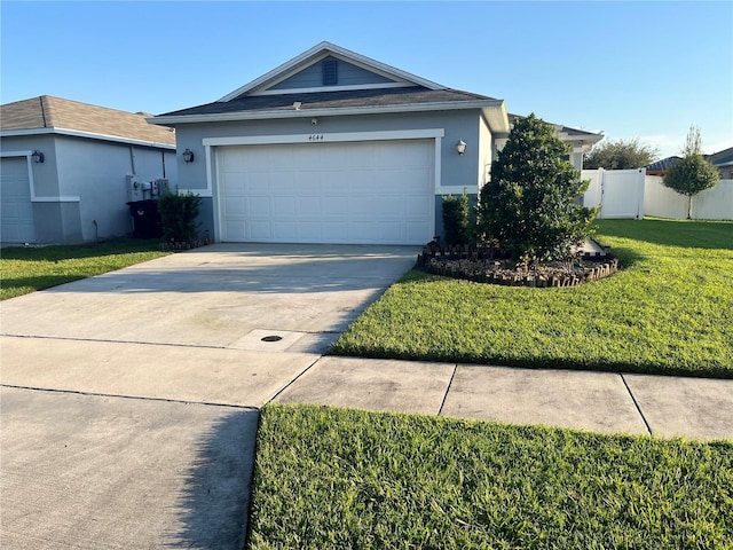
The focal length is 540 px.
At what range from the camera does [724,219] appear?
23359mm

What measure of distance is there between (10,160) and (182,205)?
6.00m

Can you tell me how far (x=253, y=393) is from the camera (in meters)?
4.21

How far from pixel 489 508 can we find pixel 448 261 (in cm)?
696

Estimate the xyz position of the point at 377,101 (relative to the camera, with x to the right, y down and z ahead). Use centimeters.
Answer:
(24, -391, 1212)

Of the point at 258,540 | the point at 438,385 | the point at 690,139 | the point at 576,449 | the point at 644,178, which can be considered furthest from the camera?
the point at 690,139

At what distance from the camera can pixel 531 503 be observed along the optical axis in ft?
8.70

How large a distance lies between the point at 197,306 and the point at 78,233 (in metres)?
9.49

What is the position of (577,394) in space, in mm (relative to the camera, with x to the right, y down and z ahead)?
(1580, 895, 4023)

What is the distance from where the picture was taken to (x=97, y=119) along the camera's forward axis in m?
16.2

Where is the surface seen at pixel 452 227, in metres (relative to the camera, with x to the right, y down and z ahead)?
(1.76, -0.97, 10.97)

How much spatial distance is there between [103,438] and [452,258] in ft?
23.7

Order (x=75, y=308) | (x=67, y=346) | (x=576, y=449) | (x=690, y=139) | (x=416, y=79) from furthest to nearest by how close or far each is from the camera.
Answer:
1. (x=690, y=139)
2. (x=416, y=79)
3. (x=75, y=308)
4. (x=67, y=346)
5. (x=576, y=449)

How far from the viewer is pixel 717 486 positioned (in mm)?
2764

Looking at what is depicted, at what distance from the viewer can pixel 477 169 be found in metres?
11.8

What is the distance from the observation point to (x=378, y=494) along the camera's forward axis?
2777 mm

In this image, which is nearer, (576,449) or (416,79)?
(576,449)

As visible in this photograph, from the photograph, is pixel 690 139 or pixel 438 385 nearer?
pixel 438 385

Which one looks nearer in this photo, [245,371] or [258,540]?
[258,540]

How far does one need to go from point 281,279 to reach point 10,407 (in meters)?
5.03

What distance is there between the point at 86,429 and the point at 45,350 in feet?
7.32

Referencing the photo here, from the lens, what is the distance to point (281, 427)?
353 cm

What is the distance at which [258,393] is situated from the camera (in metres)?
4.20
